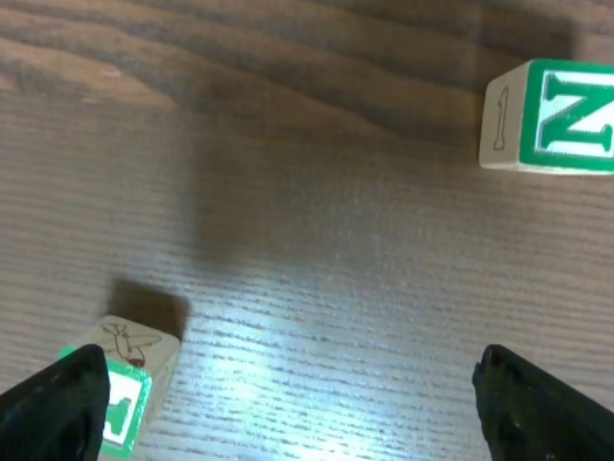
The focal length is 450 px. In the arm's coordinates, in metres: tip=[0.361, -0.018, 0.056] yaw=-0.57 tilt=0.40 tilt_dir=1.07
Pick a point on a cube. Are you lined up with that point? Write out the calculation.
Cube: at (557, 104)
Going straight down, the gripper lands at: (291, 298)
Error right in the image ~ 0.073 m
Error up in the image ~ 0.062 m
Image right, in the arm's axes = (cos(yaw), sin(yaw)) = (cos(-0.57), sin(-0.57)) = (0.842, -0.540)
Image up, in the arm's axes = (-sin(yaw), cos(yaw)) = (0.540, 0.842)
Move = error right * image right + error up * image up = 0.073 * (0.842, -0.540) + 0.062 * (0.540, 0.842) = (0.095, 0.013) m
Goal = tip + move = (0.361, -0.018) + (0.095, 0.013) = (0.456, -0.005) m
Length of the move = sqrt(0.095**2 + 0.013**2) = 0.096 m
Lined up (within 0.02 m)? 0.096 >= 0.02, so no
